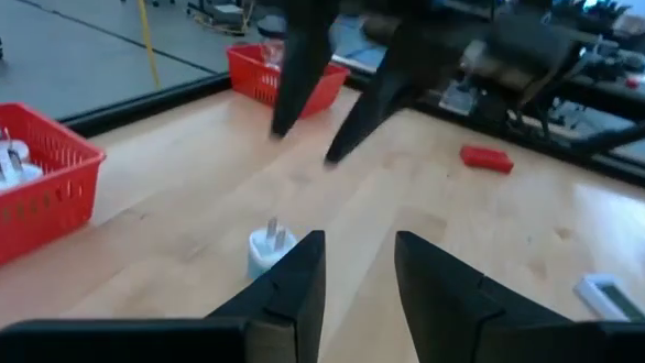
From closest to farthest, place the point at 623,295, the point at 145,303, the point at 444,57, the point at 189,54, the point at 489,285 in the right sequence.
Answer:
the point at 489,285 → the point at 444,57 → the point at 145,303 → the point at 623,295 → the point at 189,54

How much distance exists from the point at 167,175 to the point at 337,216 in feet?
0.528

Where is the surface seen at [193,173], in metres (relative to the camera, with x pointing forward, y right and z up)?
(0.339, -0.123, 0.008)

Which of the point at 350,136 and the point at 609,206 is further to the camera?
the point at 609,206

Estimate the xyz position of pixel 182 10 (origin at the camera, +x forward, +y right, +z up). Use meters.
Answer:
(4.373, -1.728, 2.109)

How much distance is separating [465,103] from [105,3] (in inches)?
185.99

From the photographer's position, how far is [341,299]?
0.248 metres

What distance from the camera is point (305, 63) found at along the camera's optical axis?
188 mm

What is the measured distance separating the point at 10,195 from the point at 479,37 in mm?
262

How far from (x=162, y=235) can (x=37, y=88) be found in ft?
8.288

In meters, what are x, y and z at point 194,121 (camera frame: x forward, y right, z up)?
(0.426, -0.153, 0.072)

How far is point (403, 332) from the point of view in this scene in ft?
0.771

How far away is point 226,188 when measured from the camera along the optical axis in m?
0.329

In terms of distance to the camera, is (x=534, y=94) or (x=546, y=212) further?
(x=546, y=212)

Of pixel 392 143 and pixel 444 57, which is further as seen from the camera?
pixel 392 143

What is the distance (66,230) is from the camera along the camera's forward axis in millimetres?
249

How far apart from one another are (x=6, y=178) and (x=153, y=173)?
4.27 inches

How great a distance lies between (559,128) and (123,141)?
2.187 feet

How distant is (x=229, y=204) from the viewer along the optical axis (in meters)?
0.312

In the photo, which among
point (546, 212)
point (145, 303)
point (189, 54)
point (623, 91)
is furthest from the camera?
point (189, 54)

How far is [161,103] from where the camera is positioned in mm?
427

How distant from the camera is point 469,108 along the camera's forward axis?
591 mm

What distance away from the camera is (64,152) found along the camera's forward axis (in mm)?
256
